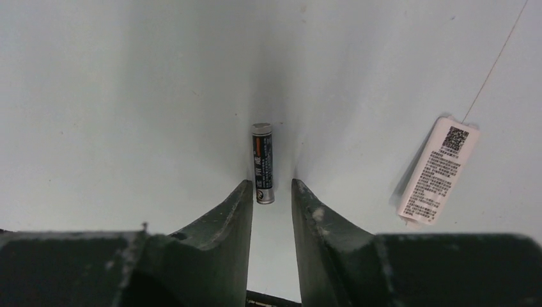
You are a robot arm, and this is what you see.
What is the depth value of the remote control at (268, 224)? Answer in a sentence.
This image doesn't seem to have a remote control in it.
What distance is there between point (461, 69) and point (53, 128)? Tell me briefly.
Just about 20.8 centimeters.
